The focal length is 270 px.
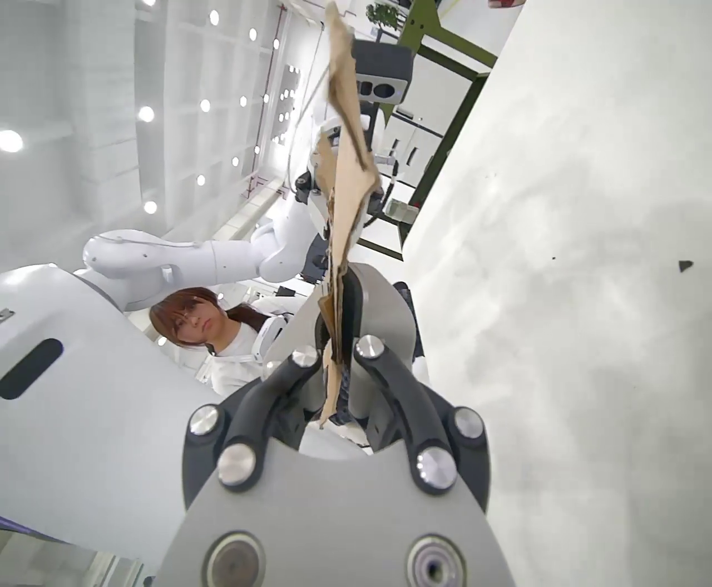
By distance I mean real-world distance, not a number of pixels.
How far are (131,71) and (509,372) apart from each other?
551.0 cm

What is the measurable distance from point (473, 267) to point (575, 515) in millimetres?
266

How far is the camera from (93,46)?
285.4 cm

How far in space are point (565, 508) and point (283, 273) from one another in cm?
52.2

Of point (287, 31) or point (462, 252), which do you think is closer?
point (462, 252)

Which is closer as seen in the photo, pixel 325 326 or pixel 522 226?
pixel 325 326

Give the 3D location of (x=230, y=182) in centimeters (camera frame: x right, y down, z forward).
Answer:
(-280.5, -244.7, 629.5)

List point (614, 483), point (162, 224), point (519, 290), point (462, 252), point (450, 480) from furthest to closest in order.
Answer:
point (162, 224) > point (462, 252) > point (519, 290) > point (614, 483) > point (450, 480)

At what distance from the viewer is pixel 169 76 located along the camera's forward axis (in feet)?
12.544

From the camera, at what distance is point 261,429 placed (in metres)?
0.063

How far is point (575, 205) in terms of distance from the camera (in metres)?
0.223

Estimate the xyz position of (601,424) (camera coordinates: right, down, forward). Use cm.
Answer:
(16.5, 9.1, 15.5)

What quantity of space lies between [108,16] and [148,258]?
4877mm

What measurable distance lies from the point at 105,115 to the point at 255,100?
3466 mm

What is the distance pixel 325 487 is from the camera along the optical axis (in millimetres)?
54

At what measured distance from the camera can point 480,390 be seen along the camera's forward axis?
0.902 feet

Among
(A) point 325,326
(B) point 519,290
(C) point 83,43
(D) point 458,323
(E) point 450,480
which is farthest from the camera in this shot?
(C) point 83,43

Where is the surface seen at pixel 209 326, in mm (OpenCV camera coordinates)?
(-420, 130, 805)

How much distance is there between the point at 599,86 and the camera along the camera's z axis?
0.222 m

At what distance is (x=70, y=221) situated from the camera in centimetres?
347.0

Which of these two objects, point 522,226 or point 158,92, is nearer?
point 522,226

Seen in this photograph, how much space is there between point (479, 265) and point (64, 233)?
5164 millimetres

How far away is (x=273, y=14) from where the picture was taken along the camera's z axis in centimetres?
537.8
